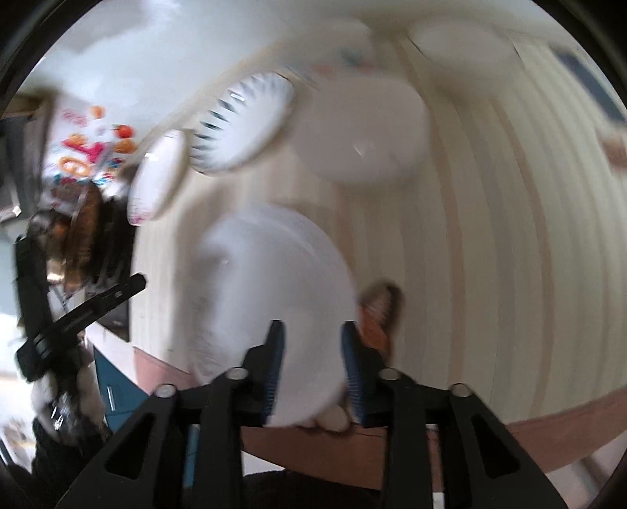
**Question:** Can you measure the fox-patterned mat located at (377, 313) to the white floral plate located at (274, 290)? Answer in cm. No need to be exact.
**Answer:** 9 centimetres.

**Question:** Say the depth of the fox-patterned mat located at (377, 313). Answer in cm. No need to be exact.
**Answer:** 19 centimetres.

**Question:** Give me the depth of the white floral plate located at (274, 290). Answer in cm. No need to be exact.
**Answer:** 21 centimetres.

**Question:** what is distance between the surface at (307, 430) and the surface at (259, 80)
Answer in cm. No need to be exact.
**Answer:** 47 centimetres.

